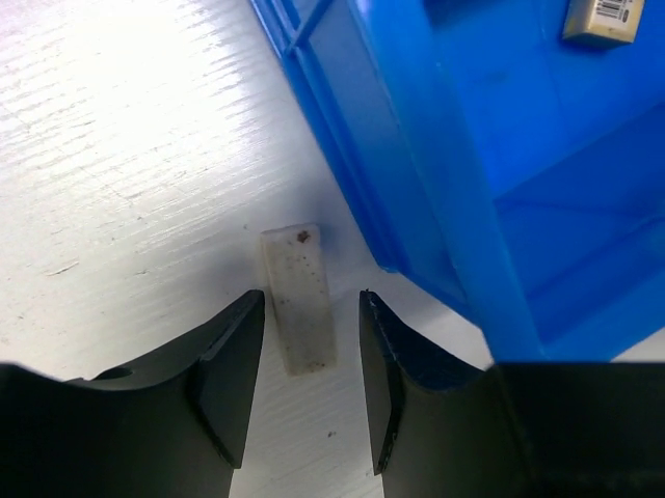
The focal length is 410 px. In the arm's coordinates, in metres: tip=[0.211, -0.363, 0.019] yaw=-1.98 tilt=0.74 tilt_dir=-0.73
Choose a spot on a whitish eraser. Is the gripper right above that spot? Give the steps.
Whitish eraser: at (292, 248)
Where the gripper would land: (310, 298)
Gap right in the picture: about -0.007 m
Gap up in the picture: about 0.020 m
Picture right, in the arm's axes = (cos(yaw), sin(yaw)) = (cos(-1.98), sin(-1.98)) = (-0.398, -0.917)
Picture up, in the arm's axes = (-sin(yaw), cos(yaw)) = (0.917, -0.398)
Move = gap right * picture right + gap up * picture up = -0.007 * (-0.398, -0.917) + 0.020 * (0.917, -0.398) = (0.021, -0.002) m
New position = tip + move = (0.211, -0.363) + (0.021, -0.002) = (0.232, -0.365) m
Length of the move = sqrt(0.021^2 + (-0.002)^2) = 0.021 m
Lined up (within 0.02 m)? 0.021 >= 0.02, so no
